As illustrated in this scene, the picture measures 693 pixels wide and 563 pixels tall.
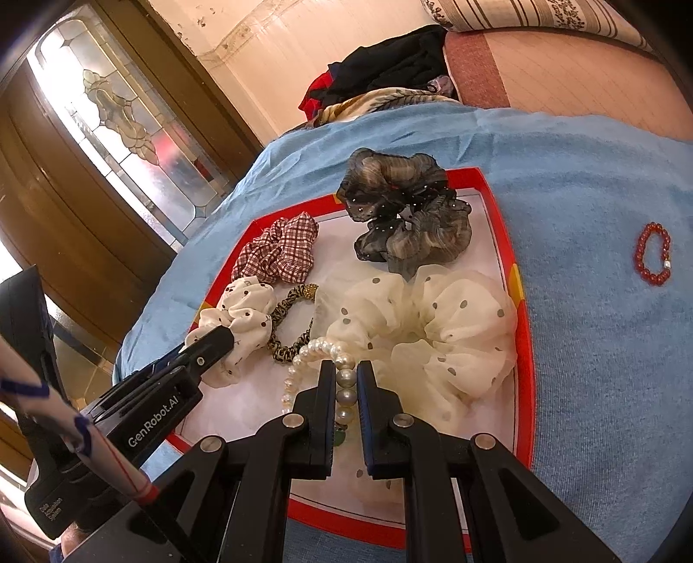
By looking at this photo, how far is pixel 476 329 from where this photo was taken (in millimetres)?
111

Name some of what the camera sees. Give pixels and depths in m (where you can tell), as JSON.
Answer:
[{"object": "pearl bracelet", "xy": [344, 386]}, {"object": "tray", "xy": [519, 302], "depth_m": 0.112}, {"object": "cream dotted scrunchie", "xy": [433, 329], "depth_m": 0.127}, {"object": "cherry-print scrunchie", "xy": [247, 321], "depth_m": 0.178}]

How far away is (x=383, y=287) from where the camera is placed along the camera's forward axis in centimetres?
13.6

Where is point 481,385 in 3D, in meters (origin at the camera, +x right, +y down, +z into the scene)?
(0.062, 0.038, 0.102)

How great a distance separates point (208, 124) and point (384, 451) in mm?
1166

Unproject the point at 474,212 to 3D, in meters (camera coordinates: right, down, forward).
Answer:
(0.109, -0.072, 0.193)

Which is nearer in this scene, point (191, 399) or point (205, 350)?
point (191, 399)

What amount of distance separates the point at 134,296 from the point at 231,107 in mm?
837

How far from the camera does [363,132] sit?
1.395ft

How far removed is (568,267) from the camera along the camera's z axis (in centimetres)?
13.2

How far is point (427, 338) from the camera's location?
131 millimetres

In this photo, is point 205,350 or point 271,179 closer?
point 205,350

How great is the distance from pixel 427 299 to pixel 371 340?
0.04m

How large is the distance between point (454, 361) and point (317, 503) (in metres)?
0.11

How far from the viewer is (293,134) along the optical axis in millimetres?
561

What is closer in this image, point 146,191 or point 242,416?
point 242,416

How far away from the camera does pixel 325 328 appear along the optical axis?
0.15m

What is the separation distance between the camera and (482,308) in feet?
0.37
